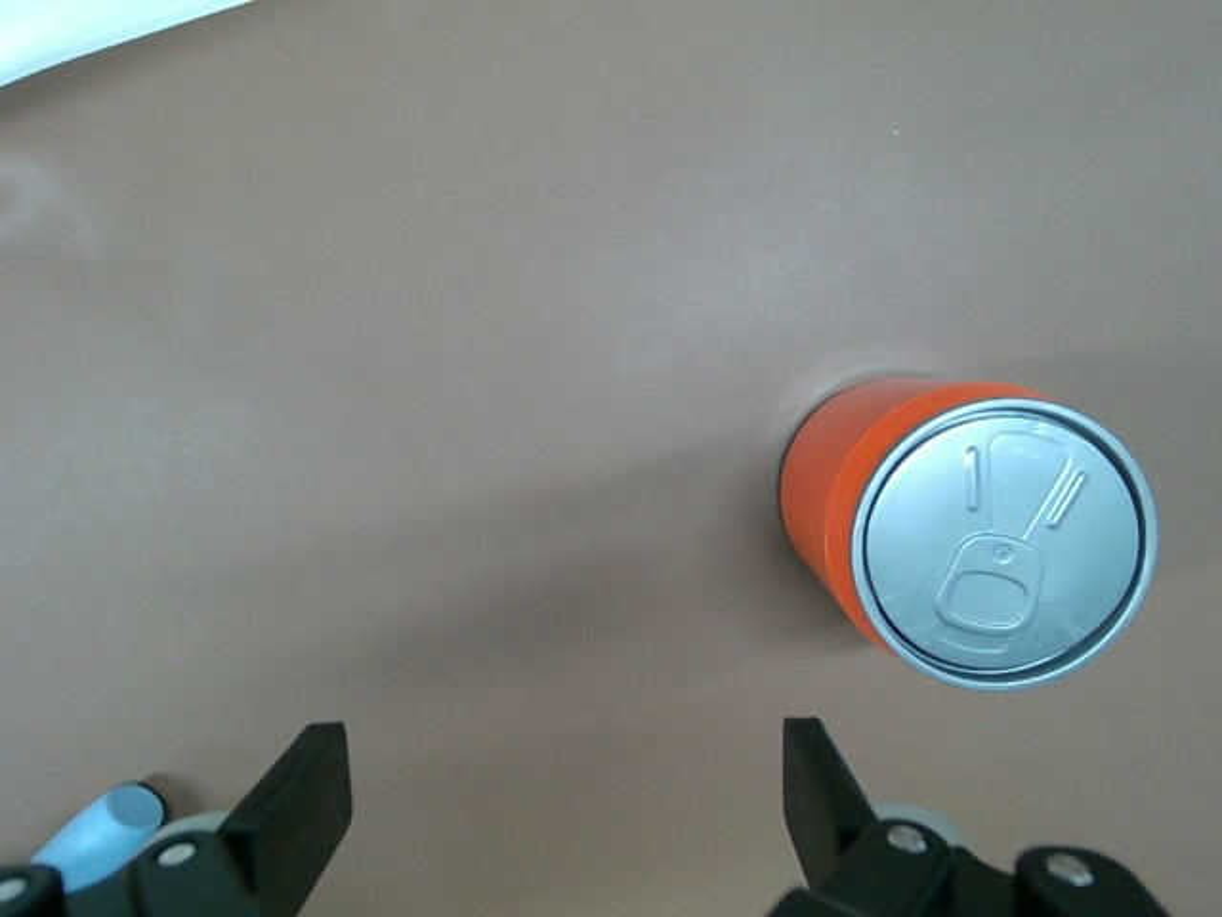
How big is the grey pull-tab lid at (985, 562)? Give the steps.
True span ≈ 16.5 cm
Edge pixels: (897, 651), (1112, 436)
Apparent span = √((1112 - 897)² + (651 - 436)²) = 304 px
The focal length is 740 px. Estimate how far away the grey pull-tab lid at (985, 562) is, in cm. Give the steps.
Depth = focal length × true span / apparent span = 740 × 16.5 / 304 = 40.2 cm
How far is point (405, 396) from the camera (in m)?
0.62
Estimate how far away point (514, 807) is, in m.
0.67
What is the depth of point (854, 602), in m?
0.44
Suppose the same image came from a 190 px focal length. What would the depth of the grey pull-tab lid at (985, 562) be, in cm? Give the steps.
Depth = focal length × true span / apparent span = 190 × 16.5 / 304 = 10.3 cm
